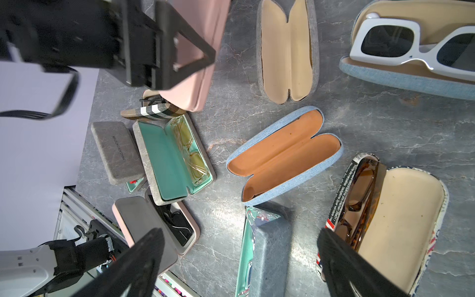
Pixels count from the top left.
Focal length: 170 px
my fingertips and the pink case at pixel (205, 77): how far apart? Close to 16 centimeters.
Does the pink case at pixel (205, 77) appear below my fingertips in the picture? No.
